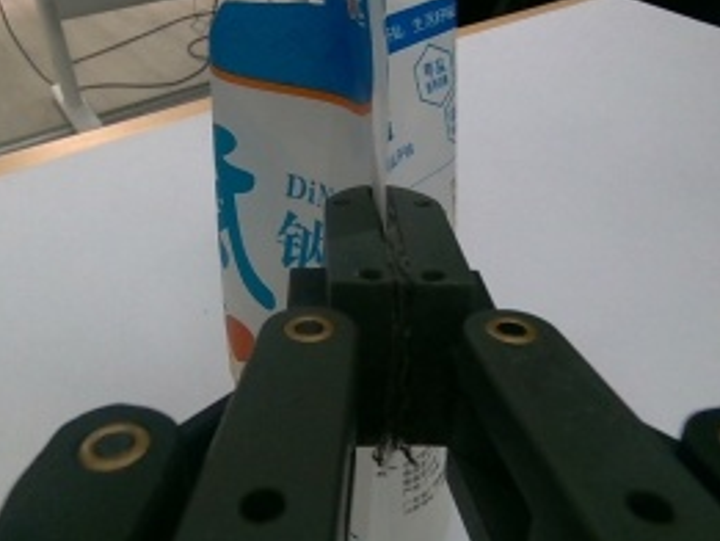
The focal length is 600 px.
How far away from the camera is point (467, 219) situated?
0.312 meters

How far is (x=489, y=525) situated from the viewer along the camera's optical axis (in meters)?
0.075

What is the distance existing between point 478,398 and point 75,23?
248.1 cm

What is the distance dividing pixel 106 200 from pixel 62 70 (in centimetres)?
145.8

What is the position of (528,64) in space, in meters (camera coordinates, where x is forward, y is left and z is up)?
(0.456, -0.128, 0.157)

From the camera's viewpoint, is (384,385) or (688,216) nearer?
(384,385)

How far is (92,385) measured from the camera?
22.4 centimetres

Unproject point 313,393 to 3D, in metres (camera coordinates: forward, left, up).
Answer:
(0.067, 0.005, -0.014)

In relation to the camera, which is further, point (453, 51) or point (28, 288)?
point (28, 288)

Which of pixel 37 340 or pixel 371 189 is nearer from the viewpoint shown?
pixel 371 189

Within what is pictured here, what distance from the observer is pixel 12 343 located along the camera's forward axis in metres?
0.236

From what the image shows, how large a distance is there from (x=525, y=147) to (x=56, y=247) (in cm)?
26.8

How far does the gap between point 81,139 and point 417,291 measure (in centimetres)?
36.3

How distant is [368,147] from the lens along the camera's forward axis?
0.123 m

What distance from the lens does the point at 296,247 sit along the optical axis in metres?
0.152

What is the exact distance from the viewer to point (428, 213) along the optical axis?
111 mm

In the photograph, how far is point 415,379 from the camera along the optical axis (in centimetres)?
9.0
